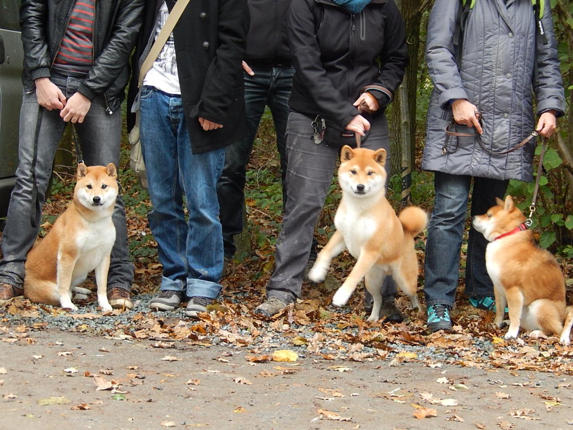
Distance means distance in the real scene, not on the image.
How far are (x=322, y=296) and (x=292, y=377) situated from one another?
13.7ft

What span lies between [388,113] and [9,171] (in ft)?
28.5

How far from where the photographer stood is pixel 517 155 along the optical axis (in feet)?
31.2

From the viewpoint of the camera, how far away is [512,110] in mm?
9492

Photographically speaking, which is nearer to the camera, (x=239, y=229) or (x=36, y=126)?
(x=36, y=126)

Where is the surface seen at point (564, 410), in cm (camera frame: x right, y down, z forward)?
(134, 94, 693)

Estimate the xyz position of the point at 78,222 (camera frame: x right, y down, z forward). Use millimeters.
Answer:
(-1469, 52, 10109)

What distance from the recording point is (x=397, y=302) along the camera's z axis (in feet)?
38.0

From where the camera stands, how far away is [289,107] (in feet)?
34.8

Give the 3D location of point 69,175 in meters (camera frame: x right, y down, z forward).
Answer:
(-3.44, -0.63, 22.70)

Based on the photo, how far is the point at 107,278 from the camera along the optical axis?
10.8 metres

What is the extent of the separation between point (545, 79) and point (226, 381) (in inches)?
142

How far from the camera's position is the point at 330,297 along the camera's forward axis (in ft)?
37.9

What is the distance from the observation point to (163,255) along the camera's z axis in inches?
411

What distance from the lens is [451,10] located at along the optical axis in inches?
370

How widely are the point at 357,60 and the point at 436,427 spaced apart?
404cm

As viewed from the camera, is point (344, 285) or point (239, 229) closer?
point (344, 285)

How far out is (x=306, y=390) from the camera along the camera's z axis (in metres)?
7.13

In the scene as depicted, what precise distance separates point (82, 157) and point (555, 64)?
354cm

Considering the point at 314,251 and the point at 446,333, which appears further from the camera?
the point at 314,251

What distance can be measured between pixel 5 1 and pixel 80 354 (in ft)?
14.6
